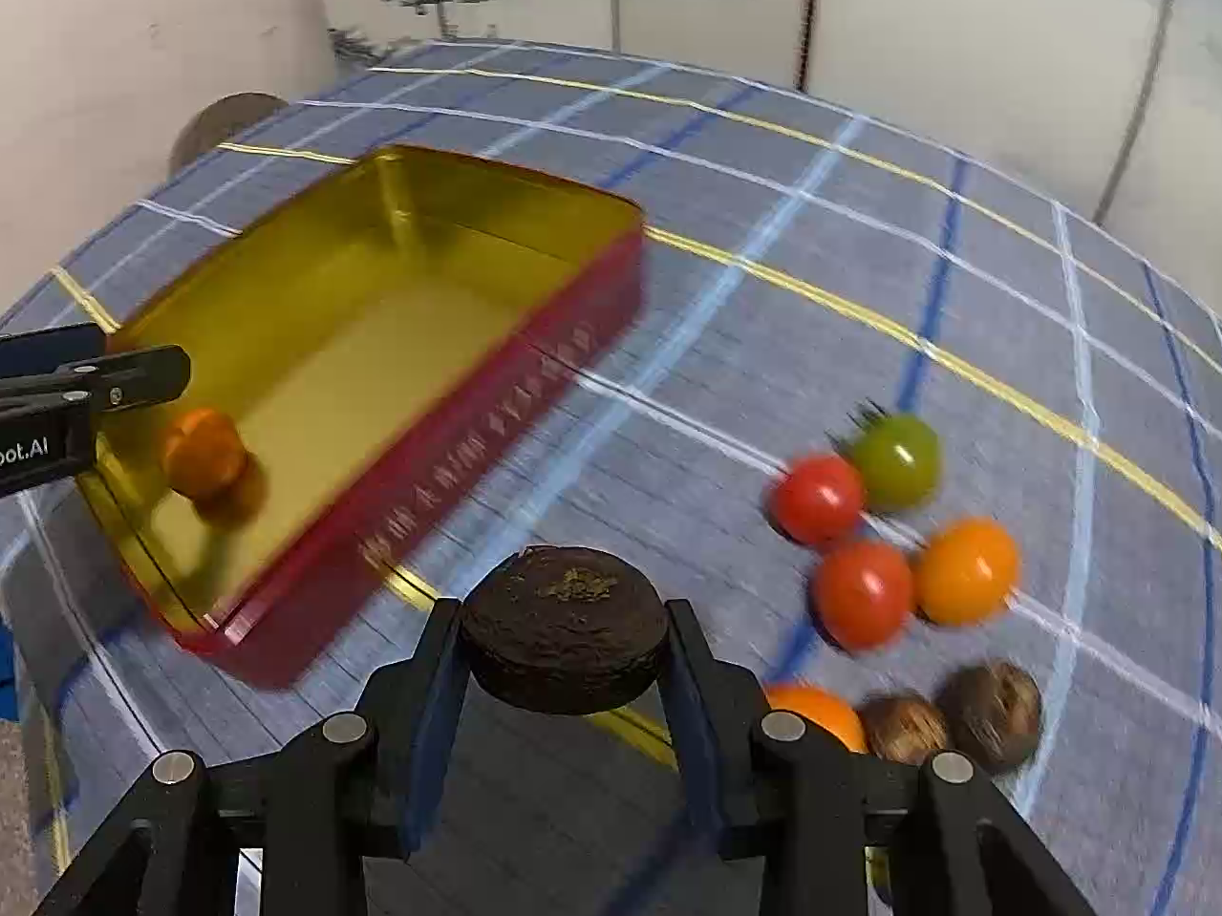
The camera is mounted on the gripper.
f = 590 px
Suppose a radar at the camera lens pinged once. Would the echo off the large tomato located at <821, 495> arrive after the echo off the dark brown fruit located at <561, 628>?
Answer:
yes
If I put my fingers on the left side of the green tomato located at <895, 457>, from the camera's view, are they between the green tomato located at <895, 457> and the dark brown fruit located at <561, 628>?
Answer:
yes
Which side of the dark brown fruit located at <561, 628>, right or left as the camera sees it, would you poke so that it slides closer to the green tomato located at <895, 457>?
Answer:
left
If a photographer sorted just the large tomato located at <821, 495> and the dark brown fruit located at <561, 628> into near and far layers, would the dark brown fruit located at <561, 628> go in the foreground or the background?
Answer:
the foreground
